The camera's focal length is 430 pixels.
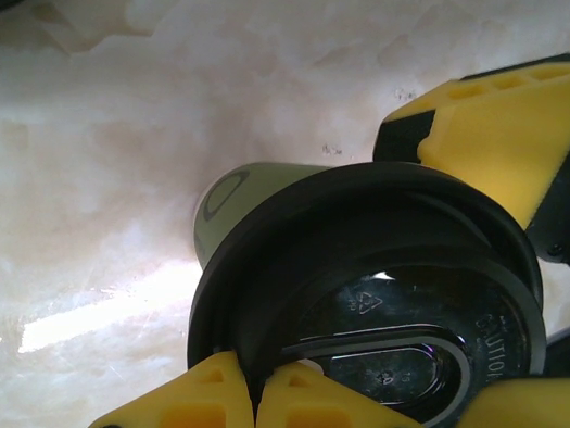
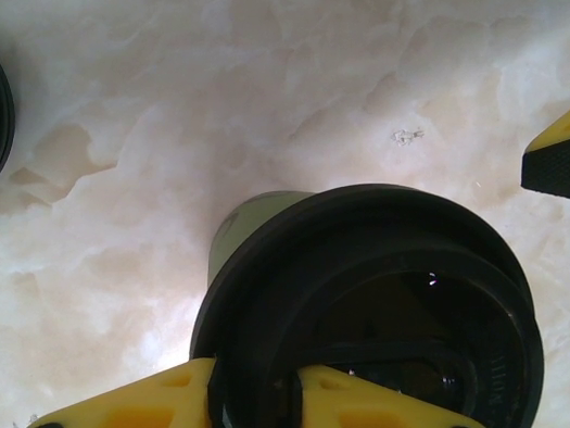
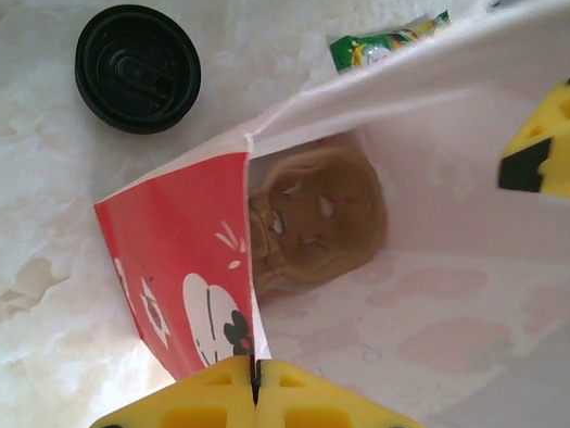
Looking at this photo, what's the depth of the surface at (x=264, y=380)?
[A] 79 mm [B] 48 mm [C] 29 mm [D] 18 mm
A

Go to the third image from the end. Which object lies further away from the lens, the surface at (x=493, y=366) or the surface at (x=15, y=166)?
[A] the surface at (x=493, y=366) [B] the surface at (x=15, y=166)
B

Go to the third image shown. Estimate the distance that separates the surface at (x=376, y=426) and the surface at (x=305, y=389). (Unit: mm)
15 mm

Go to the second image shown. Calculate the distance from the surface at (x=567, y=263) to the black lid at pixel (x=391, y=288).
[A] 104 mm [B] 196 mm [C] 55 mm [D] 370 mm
B

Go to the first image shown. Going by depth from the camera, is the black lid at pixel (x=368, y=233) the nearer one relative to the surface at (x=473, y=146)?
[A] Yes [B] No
A

